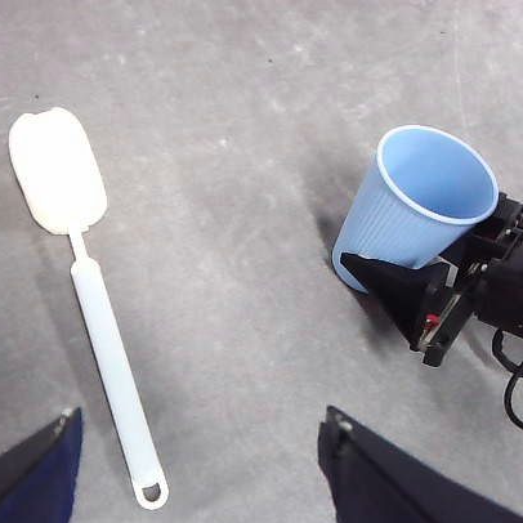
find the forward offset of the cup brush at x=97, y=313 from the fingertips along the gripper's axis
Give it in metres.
The cup brush at x=97, y=313: 0.239 metres.
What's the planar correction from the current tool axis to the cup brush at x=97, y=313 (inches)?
You'd move 2.7 inches to the left and 2.5 inches down.
